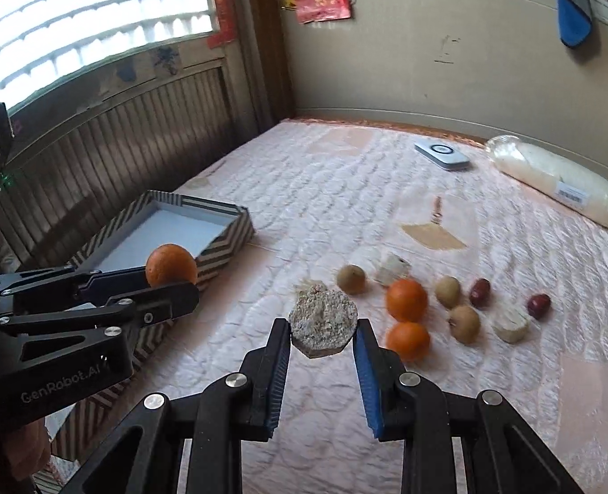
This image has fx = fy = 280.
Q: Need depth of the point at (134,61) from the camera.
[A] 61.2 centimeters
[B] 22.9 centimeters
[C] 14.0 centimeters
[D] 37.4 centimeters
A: D
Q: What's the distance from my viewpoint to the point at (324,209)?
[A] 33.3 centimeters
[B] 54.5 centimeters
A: A
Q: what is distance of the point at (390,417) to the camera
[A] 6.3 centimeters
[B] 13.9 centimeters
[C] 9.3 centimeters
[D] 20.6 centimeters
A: A
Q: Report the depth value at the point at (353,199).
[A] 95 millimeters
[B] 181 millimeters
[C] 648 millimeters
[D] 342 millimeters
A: D
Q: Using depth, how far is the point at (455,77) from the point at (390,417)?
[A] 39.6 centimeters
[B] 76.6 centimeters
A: B
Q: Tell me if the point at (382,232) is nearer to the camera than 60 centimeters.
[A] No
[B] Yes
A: B
